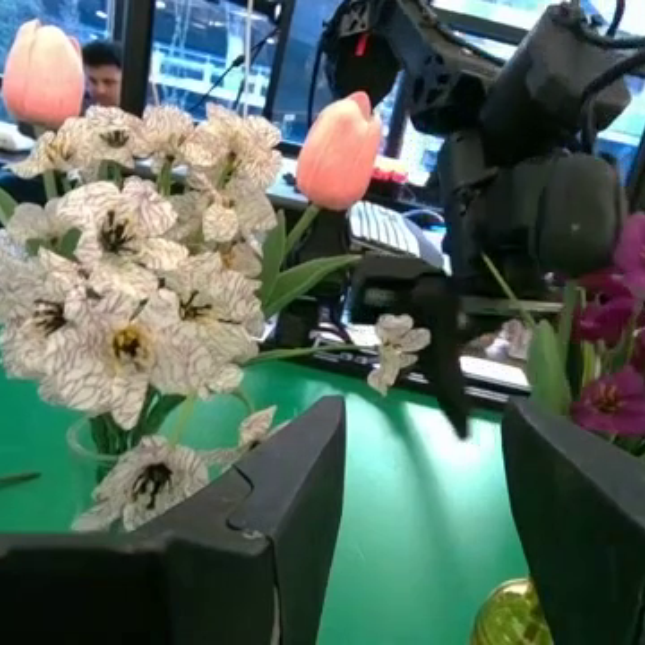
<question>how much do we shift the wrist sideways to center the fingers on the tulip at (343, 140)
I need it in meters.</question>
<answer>0.023 meters left, approximately.</answer>
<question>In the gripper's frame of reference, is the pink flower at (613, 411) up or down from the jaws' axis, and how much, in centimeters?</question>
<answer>Move the gripper 4.5 centimeters down.</answer>
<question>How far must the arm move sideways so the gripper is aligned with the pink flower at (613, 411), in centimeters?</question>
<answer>7.8 centimeters right, more or less.</answer>
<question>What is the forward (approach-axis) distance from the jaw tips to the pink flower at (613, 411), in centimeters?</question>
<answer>About 9.2 centimeters.</answer>
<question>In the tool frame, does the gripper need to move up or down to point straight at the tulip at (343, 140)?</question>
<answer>Move up.</answer>
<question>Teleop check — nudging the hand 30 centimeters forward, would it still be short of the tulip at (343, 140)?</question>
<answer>No.</answer>
